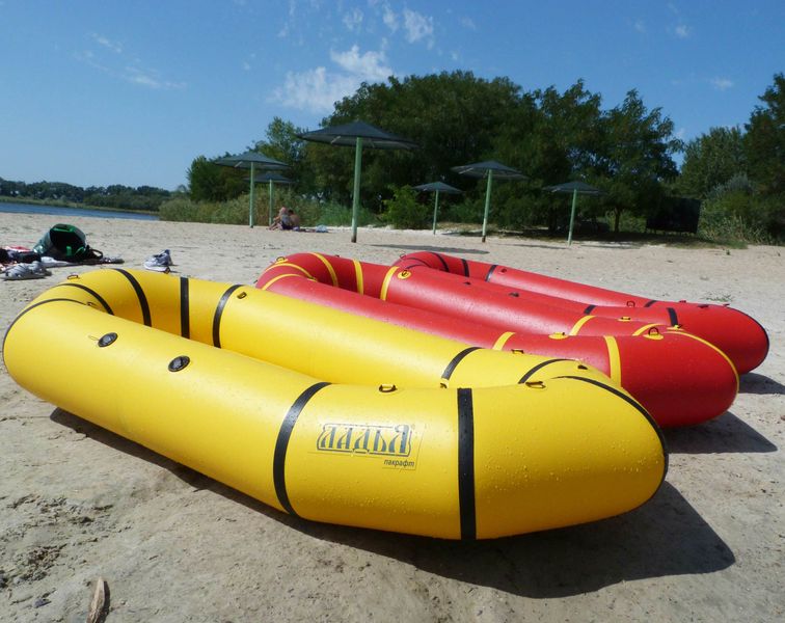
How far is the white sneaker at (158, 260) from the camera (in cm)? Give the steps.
Edges: (143, 263), (173, 264)
Physical size across the line of sight ≈ 33.9 cm
Size in pixels = √((173 - 143)² + (264 - 263)²) = 30 px
Focal length ≈ 570 px
Distance from the camera = focal length · physical size / size in pixels = 570 · 33.9 / 30 = 644.1 cm
